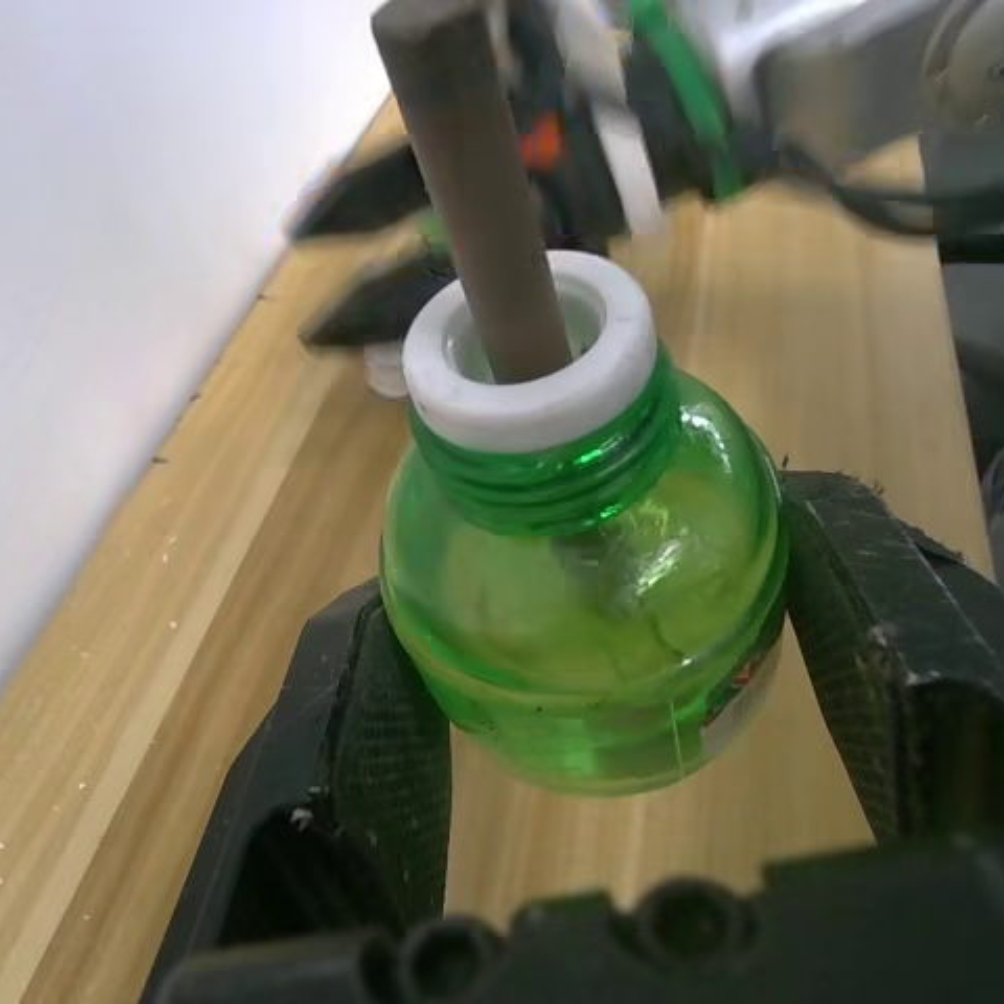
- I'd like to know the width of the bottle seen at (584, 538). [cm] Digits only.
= 4.1
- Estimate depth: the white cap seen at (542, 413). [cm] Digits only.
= 6.6
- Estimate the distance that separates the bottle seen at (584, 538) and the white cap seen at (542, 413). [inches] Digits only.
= 0.6
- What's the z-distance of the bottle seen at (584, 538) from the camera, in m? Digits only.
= 0.076
